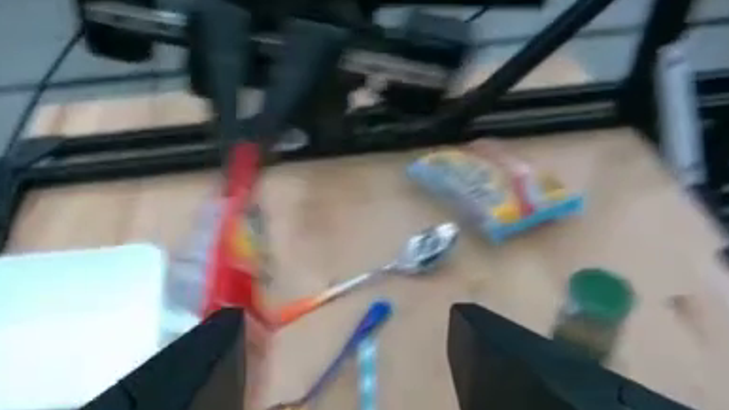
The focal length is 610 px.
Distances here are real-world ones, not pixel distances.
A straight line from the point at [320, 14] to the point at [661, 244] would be 0.48 m long.
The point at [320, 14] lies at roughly 0.28 m from the camera.
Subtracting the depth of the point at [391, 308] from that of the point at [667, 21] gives 0.12 m.
